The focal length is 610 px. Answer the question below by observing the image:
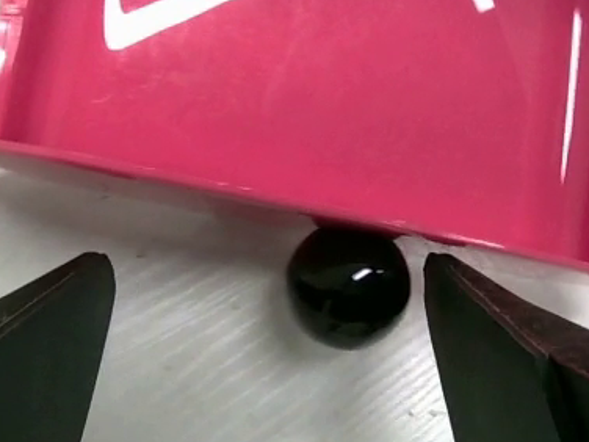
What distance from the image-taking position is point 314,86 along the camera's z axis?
17.2cm

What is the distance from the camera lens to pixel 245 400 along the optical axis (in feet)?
0.539

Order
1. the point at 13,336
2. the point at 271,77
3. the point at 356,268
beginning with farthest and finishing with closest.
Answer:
the point at 271,77
the point at 356,268
the point at 13,336

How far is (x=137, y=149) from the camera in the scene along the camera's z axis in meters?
0.156

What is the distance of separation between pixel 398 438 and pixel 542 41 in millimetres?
132

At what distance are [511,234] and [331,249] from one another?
74 mm

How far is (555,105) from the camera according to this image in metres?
0.196

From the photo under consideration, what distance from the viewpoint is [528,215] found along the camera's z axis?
193mm

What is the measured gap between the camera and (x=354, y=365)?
0.175m

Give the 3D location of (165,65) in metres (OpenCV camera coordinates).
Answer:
(-0.034, -0.041, 0.159)

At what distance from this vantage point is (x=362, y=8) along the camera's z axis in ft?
0.582

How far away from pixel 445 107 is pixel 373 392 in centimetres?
8.7

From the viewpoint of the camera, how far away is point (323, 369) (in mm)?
172

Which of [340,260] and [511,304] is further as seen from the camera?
[340,260]

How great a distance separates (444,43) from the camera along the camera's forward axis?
18.5cm

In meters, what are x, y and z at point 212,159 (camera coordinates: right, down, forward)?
(-0.022, -0.016, 0.162)

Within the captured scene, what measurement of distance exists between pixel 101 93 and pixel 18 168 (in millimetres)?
28

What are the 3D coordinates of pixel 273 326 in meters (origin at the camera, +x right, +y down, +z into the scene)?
(-0.006, 0.029, 0.168)

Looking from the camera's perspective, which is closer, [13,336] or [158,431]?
[13,336]

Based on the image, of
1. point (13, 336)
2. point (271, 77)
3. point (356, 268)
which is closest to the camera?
point (13, 336)

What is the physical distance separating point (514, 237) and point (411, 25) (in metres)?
0.072

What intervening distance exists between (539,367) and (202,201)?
97 mm
